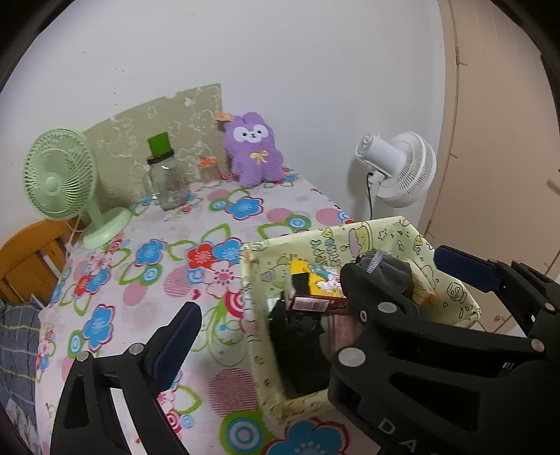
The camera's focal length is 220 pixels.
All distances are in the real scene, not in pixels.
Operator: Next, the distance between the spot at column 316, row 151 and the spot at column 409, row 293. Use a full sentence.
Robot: Between the spot at column 316, row 151 and the spot at column 409, row 293, the distance is 63.8 centimeters.
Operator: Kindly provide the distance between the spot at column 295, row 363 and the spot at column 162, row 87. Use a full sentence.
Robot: The direct distance between the spot at column 295, row 363 and the spot at column 162, row 87 works out to 66.2 centimeters.
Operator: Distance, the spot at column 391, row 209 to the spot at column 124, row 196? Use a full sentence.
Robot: The direct distance between the spot at column 391, row 209 and the spot at column 124, row 196 works out to 122.5 centimeters.
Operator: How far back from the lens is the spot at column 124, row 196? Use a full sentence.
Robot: The estimated depth of the spot at column 124, row 196 from the camera is 52.6 centimeters.
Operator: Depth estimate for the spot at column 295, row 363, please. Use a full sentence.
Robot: The spot at column 295, row 363 appears at a camera distance of 16.3 centimeters.
